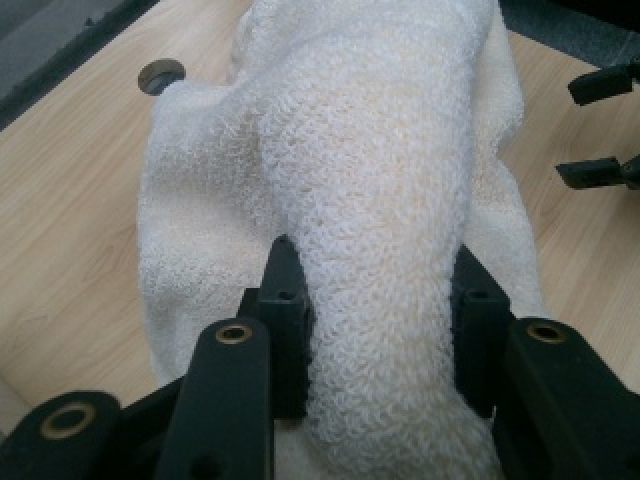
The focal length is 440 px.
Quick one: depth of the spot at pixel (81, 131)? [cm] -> Roughly 41.6 centimeters from the viewpoint.
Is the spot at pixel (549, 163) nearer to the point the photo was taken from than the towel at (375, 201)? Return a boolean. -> False
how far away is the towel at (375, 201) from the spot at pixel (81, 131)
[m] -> About 0.419 meters, straight-line.
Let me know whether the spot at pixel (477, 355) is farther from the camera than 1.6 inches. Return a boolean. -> True
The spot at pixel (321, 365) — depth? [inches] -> Looks like 3.2 inches.
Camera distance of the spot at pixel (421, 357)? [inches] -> 3.1 inches or so.
